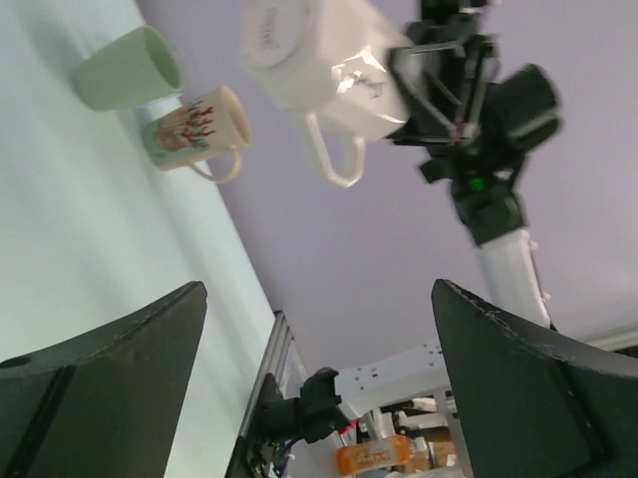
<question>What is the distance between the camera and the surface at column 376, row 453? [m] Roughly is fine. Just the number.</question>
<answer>0.97</answer>
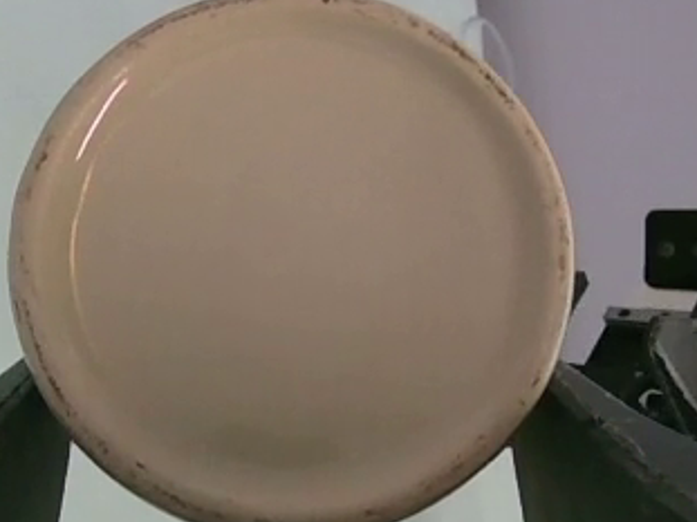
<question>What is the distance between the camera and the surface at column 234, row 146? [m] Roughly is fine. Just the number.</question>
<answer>0.11</answer>
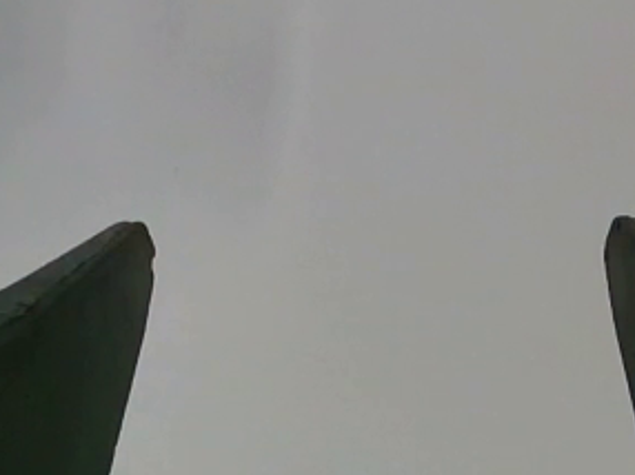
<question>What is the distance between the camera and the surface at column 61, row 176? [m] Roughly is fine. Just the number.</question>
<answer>0.28</answer>
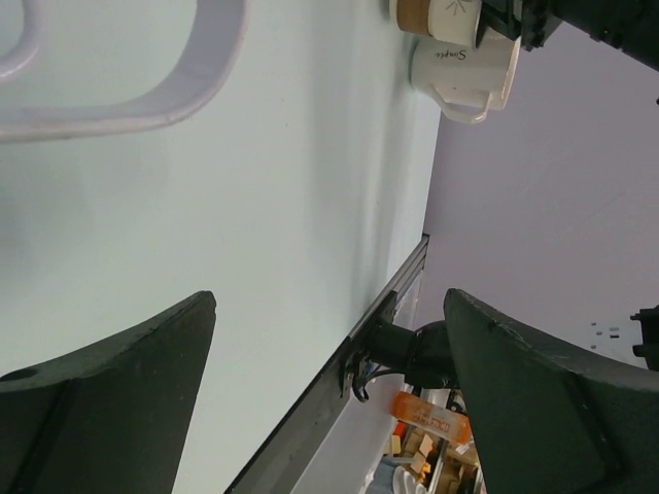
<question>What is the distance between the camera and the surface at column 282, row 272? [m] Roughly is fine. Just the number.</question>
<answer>0.33</answer>
